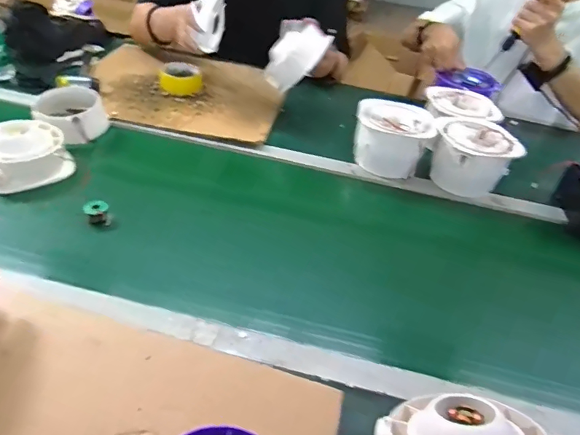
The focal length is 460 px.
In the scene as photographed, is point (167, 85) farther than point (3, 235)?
Yes

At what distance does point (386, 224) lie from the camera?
2.918ft

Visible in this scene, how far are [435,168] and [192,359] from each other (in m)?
0.577

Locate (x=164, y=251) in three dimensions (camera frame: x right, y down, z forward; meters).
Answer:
(-0.254, 0.069, 0.922)

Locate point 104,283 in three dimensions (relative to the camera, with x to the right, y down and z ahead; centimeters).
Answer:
(-36.2, 12.9, 88.0)

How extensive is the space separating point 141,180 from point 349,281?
453 millimetres

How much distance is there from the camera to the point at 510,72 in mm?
1114

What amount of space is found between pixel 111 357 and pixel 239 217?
1.648ft

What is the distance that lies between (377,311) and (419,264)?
4.56 inches

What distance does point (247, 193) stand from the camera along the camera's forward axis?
3.114 ft

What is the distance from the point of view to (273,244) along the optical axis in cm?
94.4

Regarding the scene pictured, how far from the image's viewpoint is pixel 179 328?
530 mm

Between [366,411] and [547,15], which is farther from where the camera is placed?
[547,15]

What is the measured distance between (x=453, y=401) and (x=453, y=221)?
46.0 cm

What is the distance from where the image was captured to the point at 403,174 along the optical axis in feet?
2.831

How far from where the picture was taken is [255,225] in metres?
0.953

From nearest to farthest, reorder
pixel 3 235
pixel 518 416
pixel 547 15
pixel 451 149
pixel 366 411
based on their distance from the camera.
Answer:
pixel 518 416 → pixel 366 411 → pixel 3 235 → pixel 451 149 → pixel 547 15

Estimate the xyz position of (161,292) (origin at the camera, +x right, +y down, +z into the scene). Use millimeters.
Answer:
(-259, 152, 917)

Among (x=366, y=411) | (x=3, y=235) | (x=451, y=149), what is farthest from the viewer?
(x=451, y=149)

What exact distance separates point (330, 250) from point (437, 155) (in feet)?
0.893

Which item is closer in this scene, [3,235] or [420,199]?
[3,235]

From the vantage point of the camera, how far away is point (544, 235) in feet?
2.449

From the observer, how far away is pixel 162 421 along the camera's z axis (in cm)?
43.7
